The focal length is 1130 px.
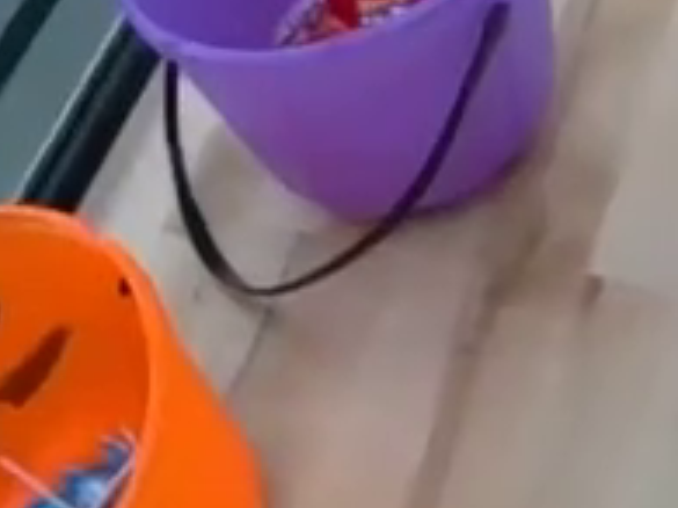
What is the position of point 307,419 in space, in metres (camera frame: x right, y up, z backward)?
(-0.013, -0.073, -0.501)

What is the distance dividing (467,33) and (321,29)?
11.7 cm

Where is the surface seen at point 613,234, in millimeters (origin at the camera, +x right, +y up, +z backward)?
(125, 9, -503)

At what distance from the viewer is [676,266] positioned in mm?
483

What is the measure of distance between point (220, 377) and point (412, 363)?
9.1 cm

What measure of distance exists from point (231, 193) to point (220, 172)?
0.01m

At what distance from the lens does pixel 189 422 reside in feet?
1.26

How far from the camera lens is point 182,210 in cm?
58.6

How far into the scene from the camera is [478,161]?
0.51 m

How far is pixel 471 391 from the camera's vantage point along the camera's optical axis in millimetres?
482

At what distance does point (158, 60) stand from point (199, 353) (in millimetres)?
192

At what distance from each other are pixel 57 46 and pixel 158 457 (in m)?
1.81

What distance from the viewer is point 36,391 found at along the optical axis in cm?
50.9

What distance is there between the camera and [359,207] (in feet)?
1.72

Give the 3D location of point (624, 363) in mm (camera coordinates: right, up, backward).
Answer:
(121, -46, -465)

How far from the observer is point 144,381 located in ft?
1.62

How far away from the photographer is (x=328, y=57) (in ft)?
1.42
